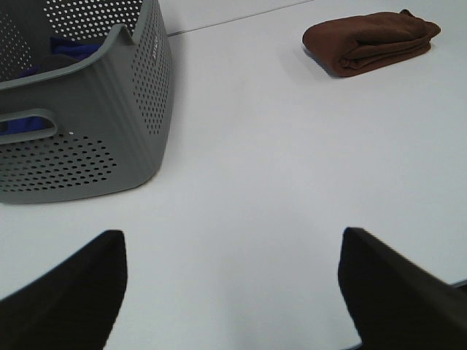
Query: Robot: what's my move to the towel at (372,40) in my own frame, on all axes?
Result: 18.0cm to the right, 5.0cm up and 37.1cm forward
Query: How much left-right adjustment before the fingers are lined up with the basket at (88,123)?
Result: 12.0cm to the left
Query: how much further does the gripper need to advance to be level with the basket
Result: 20.0cm
